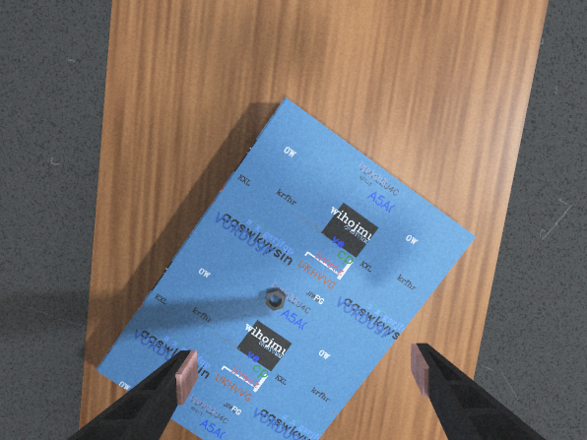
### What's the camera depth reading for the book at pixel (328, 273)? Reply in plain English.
Around 0.213 m.

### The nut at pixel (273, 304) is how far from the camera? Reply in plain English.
About 0.215 m.

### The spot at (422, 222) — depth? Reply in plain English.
Approximately 0.207 m.

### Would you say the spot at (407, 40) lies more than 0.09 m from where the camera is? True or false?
True

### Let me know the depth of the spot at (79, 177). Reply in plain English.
Maybe 0.237 m.

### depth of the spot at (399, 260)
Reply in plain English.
Depth: 0.210 m.

